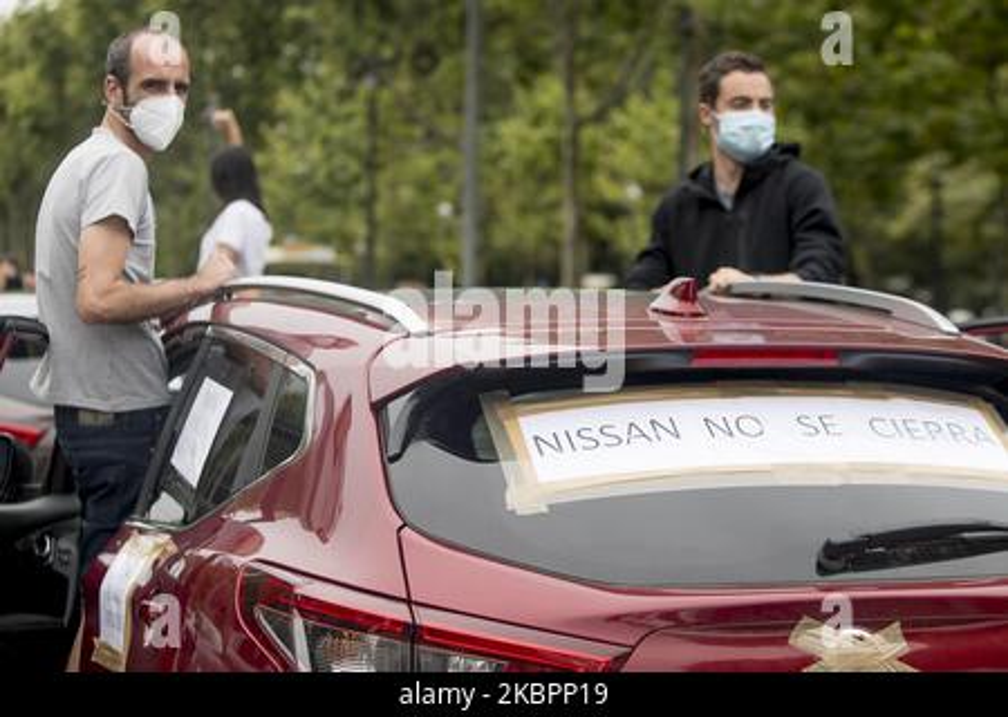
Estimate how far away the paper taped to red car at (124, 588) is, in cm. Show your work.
Endpoints: (155, 532), (98, 665)
Actual size ~ 30.0 cm
Apparent size = sqrt((155 - 98)**2 + (665 - 532)**2) = 145 px
Focal length ~ 3780 px
Depth = focal length * actual size / apparent size = 3780 * 30.0 / 145 = 782.1 cm
